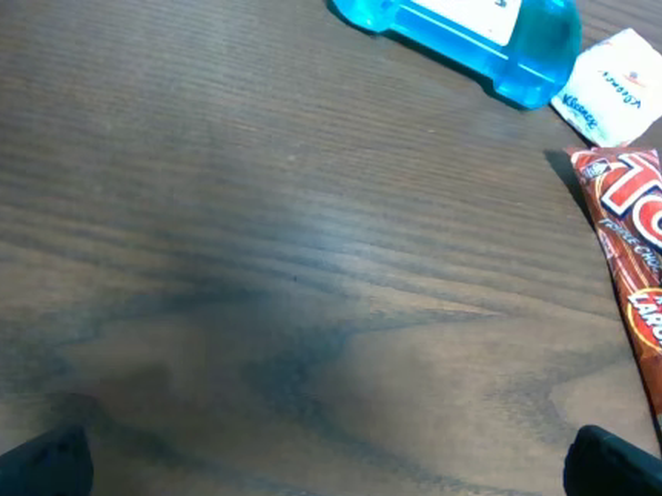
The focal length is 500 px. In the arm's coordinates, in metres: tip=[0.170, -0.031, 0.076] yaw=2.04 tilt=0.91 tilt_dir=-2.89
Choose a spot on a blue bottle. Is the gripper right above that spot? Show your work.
Blue bottle: at (507, 37)
Where the gripper would land: (252, 473)
Error right in the picture ≈ 0.109 m
Error up in the picture ≈ 0.205 m
Picture right, in the arm's axes = (cos(yaw), sin(yaw)) = (cos(2.04), sin(2.04)) = (-0.452, 0.892)
Picture up, in the arm's axes = (-sin(yaw), cos(yaw)) = (-0.892, -0.452)
Move = error right × picture right + error up × picture up = 0.109 × (-0.452, 0.892) + 0.205 × (-0.892, -0.452) = (-0.232, 0.005) m
Goal = tip + move = (0.170, -0.031) + (-0.232, 0.005) = (-0.062, -0.026) m
Length of the move = √((-0.232)² + 0.005²) = 0.232 m
Lined up (within 0.02 m)? 0.232 ≥ 0.02, so no
